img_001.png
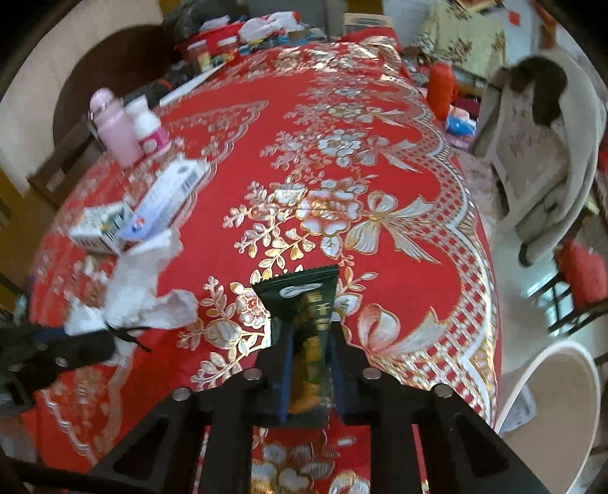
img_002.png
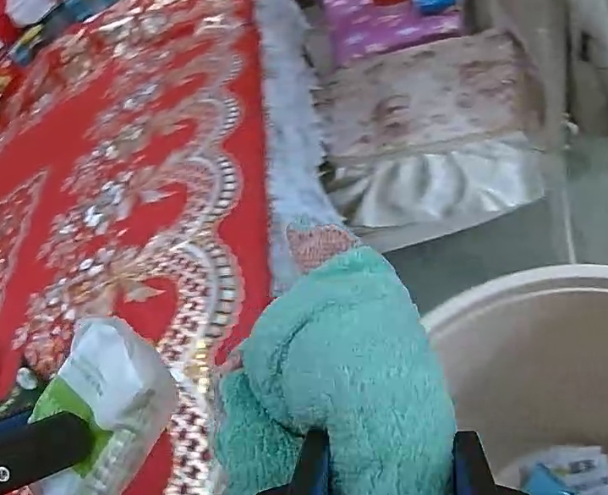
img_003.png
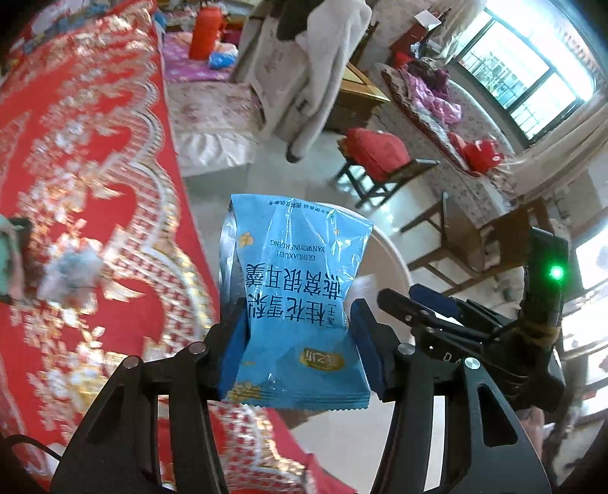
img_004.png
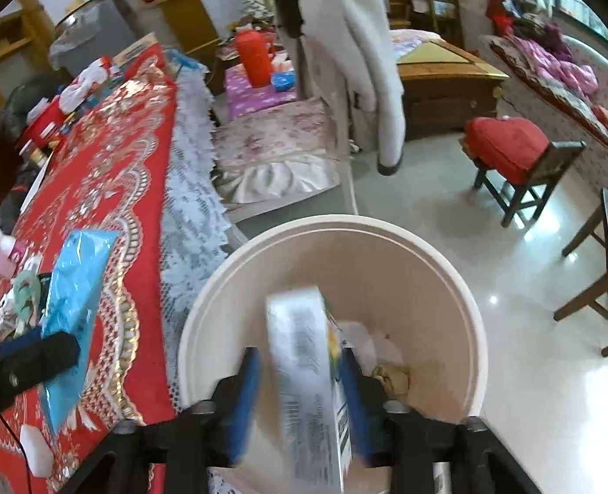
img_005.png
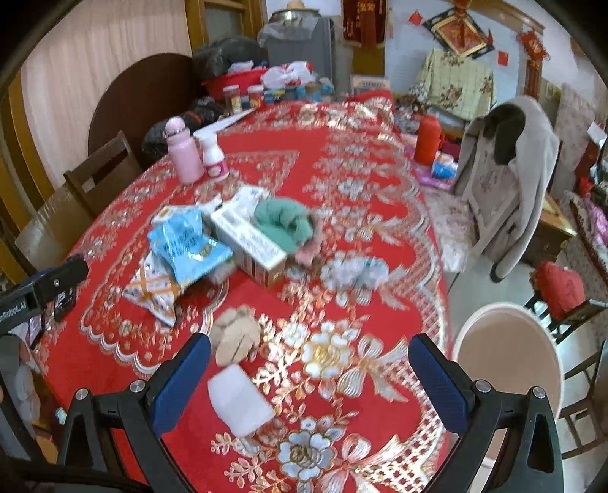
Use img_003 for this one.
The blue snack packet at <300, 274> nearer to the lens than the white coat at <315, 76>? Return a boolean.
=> True
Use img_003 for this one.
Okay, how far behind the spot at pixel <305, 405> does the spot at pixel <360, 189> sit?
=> 122.7 cm.
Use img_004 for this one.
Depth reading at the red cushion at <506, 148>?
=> 74.0 cm.
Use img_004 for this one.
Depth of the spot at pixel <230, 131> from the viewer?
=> 83.9 cm.
